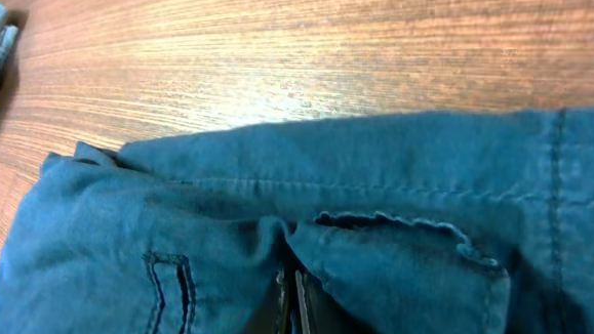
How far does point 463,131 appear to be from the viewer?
89 millimetres

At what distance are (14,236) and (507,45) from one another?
8.82 inches

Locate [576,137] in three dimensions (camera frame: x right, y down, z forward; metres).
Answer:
(0.065, -0.007, 0.075)

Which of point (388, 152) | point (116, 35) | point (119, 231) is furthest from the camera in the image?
point (116, 35)

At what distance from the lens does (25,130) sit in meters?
0.294

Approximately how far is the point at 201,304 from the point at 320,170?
0.063 meters

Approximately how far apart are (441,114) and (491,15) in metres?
0.034

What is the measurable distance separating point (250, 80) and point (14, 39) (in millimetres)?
404

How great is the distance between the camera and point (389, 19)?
0.116m

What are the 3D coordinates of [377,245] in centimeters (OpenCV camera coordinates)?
(2.2, 2.2, 9.3)

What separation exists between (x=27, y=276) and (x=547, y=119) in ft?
0.688

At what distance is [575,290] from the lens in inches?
2.83

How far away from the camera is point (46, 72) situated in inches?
11.79

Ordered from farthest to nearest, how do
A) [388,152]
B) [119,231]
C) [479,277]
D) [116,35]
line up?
[116,35] > [119,231] > [388,152] > [479,277]

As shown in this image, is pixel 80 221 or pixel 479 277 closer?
pixel 479 277

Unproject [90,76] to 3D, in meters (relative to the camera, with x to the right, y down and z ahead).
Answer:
(-0.151, -0.067, 0.244)

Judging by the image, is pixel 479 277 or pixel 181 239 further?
pixel 181 239

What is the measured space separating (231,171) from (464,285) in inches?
3.52

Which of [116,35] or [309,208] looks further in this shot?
[116,35]

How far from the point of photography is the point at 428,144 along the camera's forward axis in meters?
0.094

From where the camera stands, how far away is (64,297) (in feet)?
0.462

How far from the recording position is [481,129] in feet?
0.285

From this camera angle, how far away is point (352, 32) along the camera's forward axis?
123 mm
